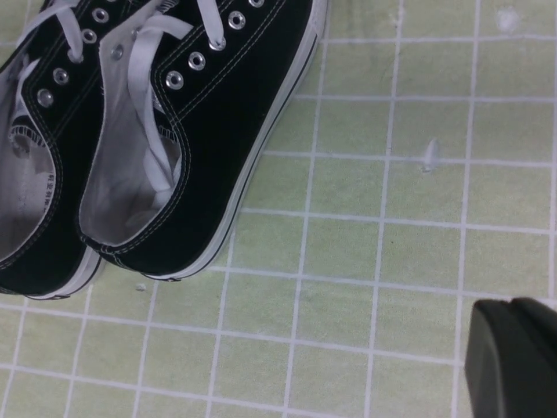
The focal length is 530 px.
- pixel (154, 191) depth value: 336 mm.
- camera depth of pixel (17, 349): 378 mm.
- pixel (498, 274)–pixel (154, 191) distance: 216 mm.
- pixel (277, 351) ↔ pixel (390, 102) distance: 178 mm.
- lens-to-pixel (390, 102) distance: 348 mm.
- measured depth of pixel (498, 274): 306 mm.
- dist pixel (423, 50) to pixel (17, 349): 348 mm.
